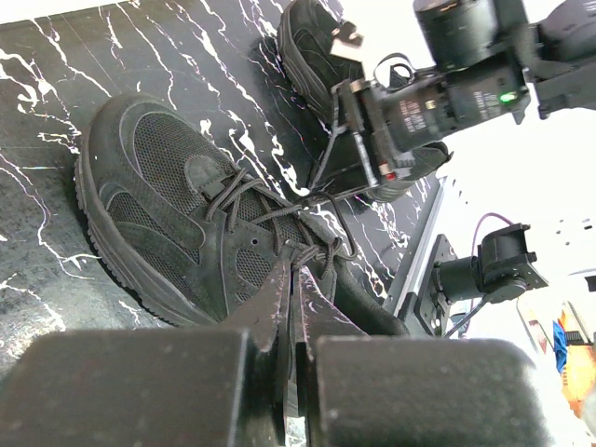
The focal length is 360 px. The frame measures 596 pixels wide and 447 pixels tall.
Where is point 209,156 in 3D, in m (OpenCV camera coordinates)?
(-0.058, -0.045, 0.236)

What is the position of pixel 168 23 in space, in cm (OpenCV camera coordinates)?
(-12.4, -19.3, 34.1)

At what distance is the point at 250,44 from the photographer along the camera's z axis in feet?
1.381

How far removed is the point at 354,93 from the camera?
32.8 cm

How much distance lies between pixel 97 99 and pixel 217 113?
4.32 inches

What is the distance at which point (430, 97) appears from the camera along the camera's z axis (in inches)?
12.08

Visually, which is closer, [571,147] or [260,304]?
[260,304]

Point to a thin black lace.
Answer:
(321, 252)

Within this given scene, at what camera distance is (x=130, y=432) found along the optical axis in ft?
0.098

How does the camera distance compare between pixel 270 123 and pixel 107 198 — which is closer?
pixel 107 198

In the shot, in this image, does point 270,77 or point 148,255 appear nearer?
point 148,255

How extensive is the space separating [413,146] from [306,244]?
170 millimetres

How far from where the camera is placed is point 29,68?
0.791 ft

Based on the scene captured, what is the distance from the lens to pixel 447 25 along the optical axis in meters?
0.255

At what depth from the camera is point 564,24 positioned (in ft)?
0.833

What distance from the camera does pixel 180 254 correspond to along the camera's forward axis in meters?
0.220

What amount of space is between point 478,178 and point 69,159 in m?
0.759

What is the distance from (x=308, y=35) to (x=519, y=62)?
9.56 inches
